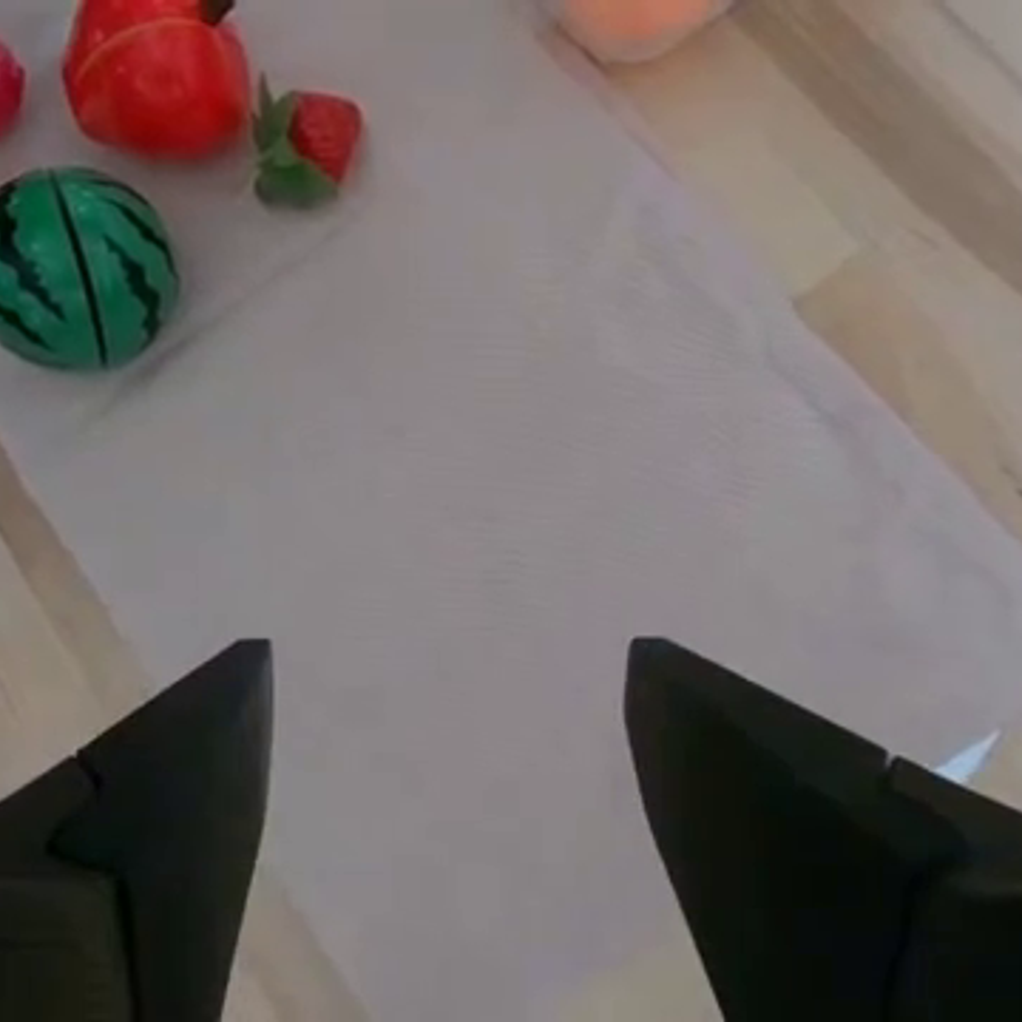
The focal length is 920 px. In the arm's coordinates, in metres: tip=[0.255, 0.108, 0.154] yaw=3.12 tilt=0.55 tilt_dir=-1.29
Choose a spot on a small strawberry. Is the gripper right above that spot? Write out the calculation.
Small strawberry: pixel (310, 123)
Going straight down, the gripper lands at: (512, 672)
Gap right in the image ≈ -0.059 m
Gap up in the image ≈ 0.170 m
Image right, in the arm's axes = (cos(yaw), sin(yaw)) = (cos(3.12), sin(3.12)) = (-1.000, 0.022)
Image up, in the arm's axes = (-sin(yaw), cos(yaw)) = (-0.022, -1.000)
Move = gap right · image right + gap up · image up = -0.059 · (-1.000, 0.022) + 0.170 · (-0.022, -1.000) = (0.055, -0.171) m
Goal = tip + move = (0.255, 0.108) + (0.055, -0.171) = (0.310, -0.063) m
Length of the move = √(0.055² + (-0.171)²) = 0.180 m
Lined up (within 0.02 m)? 0.180 ≥ 0.02, so no
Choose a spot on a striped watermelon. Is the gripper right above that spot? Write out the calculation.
Striped watermelon: pixel (72, 259)
Going straight down, the gripper lands at: (512, 672)
Gap right in the image ≈ -0.119 m
Gap up in the image ≈ 0.114 m
Image right, in the arm's axes = (cos(yaw), sin(yaw)) = (cos(3.12), sin(3.12)) = (-1.000, 0.022)
Image up, in the arm's axes = (-sin(yaw), cos(yaw)) = (-0.022, -1.000)
Move = gap right · image right + gap up · image up = -0.119 · (-1.000, 0.022) + 0.114 · (-0.022, -1.000) = (0.116, -0.117) m
Goal = tip + move = (0.255, 0.108) + (0.116, -0.117) = (0.371, -0.009) m
Length of the move = √(0.116² + (-0.117)²) = 0.165 m
Lined up (within 0.02 m)? 0.165 ≥ 0.02, so no
